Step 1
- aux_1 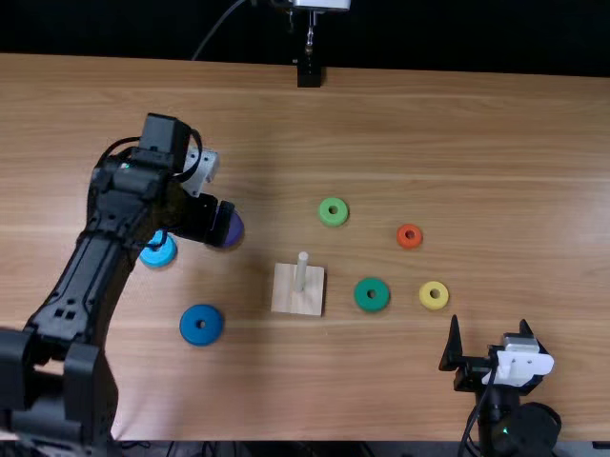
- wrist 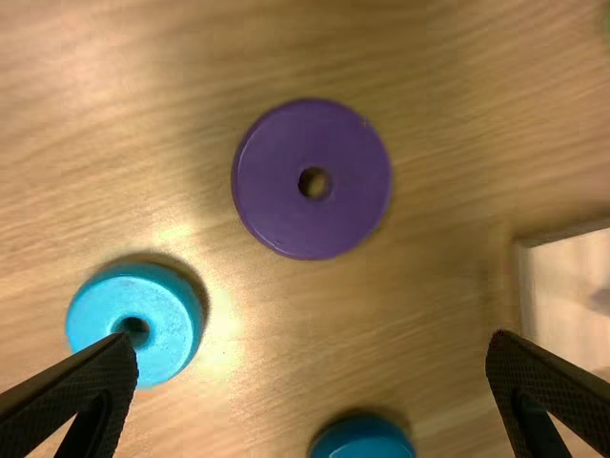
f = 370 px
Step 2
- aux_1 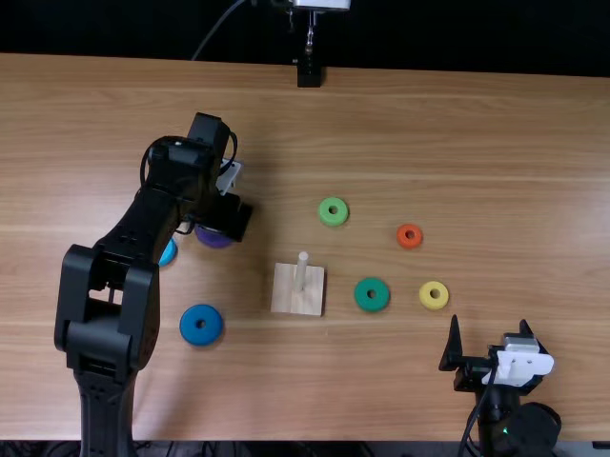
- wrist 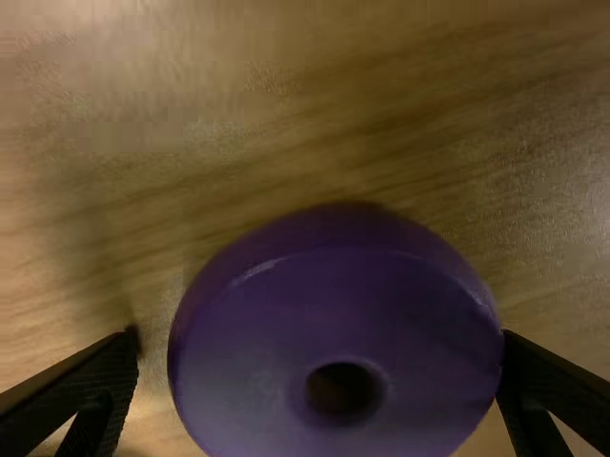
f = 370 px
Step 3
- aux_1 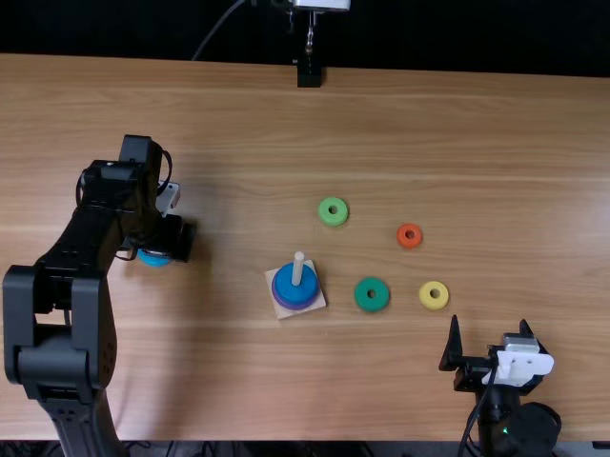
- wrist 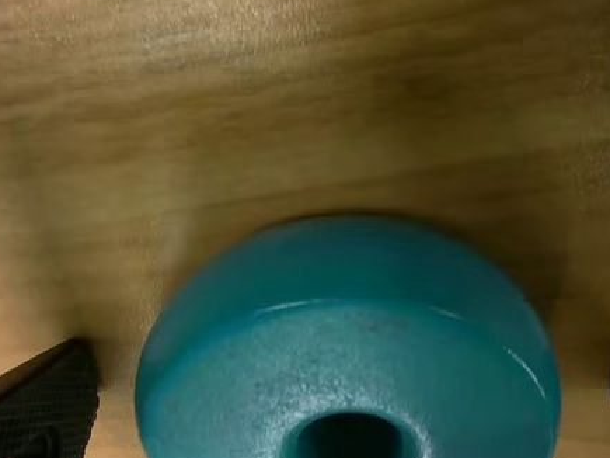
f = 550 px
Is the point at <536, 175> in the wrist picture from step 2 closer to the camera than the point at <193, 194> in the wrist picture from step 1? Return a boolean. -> true
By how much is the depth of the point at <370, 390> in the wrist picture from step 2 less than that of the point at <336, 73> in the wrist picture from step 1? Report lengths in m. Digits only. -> 0.097
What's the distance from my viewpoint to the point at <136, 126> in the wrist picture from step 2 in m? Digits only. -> 0.075
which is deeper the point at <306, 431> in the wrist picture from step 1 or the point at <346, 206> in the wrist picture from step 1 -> point at <306, 431> in the wrist picture from step 1
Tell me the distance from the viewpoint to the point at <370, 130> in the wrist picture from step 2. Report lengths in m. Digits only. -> 0.079
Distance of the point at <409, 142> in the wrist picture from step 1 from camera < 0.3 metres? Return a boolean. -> true
